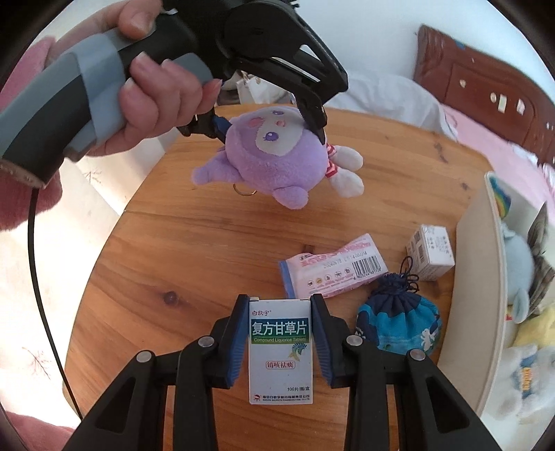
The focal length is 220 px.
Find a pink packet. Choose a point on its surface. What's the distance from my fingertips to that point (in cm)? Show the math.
Where the fingertips would meet: at (282, 304), depth ≈ 12.9 cm
Pink packet: at (330, 274), depth ≈ 16.7 cm
Forward = object depth − fingertip depth = 16.7 − 12.9 = 3.8 cm
Right of the fingertips ≈ 3.9 cm
Down from the fingertips ≈ -1.3 cm
Total distance = √(forward² + right² + down²) = √(3.8² + 3.9² + (-1.3)²) = 5.6 cm
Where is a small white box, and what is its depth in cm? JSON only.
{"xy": [430, 251], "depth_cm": 15.1}
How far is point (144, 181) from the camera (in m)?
0.299
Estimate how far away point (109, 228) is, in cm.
26.5
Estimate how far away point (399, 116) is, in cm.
46.9
